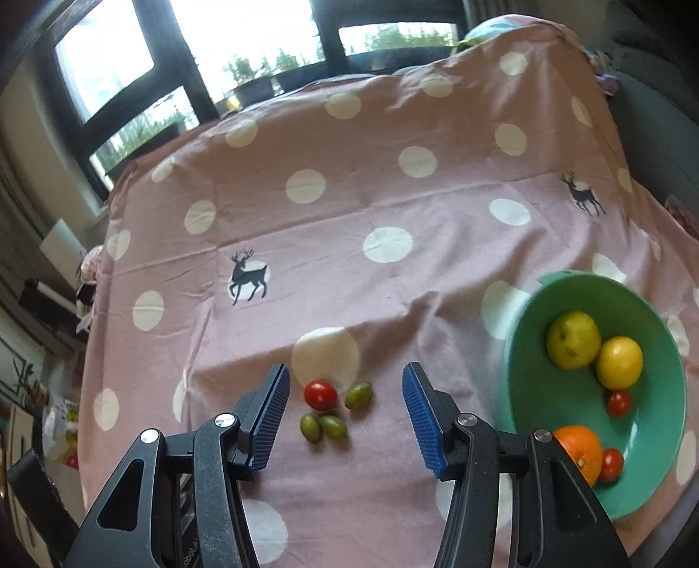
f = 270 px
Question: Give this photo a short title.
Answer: Robot Grippers and Colorful Produce

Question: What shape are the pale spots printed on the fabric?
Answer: The pale spots are round.

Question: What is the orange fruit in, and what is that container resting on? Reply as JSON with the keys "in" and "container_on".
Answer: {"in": "green bowl", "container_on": "pink cloth"}

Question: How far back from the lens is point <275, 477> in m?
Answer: 0.204 m

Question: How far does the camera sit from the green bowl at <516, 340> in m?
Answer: 0.158 m

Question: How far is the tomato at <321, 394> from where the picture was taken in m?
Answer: 0.228 m

